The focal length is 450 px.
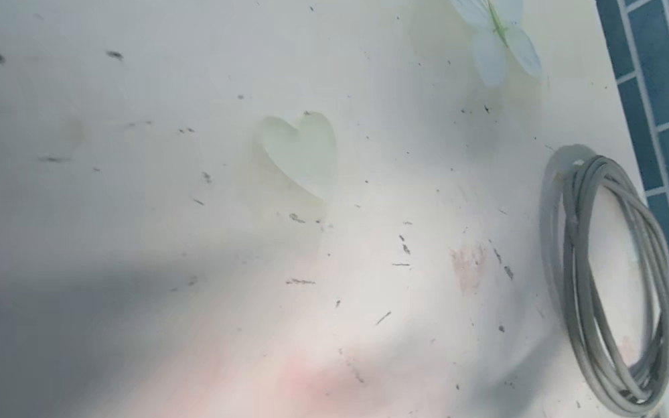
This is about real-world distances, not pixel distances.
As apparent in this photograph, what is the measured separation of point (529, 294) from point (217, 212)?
0.602ft

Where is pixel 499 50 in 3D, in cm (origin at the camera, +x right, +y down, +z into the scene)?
(11.0, -9.7, 29.2)

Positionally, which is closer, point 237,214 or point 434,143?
point 237,214

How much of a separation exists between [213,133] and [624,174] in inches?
13.80

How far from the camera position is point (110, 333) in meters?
0.135

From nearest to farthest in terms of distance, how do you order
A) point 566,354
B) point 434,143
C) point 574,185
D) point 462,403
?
point 462,403
point 434,143
point 566,354
point 574,185

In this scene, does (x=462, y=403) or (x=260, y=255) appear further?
(x=462, y=403)

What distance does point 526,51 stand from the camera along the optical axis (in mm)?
315

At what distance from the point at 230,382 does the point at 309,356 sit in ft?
0.094

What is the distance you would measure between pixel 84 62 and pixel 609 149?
0.384m

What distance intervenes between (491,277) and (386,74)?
11.2cm

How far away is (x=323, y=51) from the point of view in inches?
8.03

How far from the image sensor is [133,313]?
0.139 metres

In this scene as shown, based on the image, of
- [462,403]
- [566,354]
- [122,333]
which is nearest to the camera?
[122,333]

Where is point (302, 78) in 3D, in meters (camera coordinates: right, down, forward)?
(-0.011, -0.048, 0.194)

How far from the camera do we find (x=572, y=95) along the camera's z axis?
1.136 feet

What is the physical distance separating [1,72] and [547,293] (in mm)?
262

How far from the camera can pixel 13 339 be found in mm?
124

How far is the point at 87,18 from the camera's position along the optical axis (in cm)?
15.5

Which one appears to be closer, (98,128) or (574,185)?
(98,128)

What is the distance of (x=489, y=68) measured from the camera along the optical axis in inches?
11.02

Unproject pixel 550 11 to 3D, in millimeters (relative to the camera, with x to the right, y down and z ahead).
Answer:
(175, -149, 352)

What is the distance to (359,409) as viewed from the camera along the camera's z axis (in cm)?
16.9
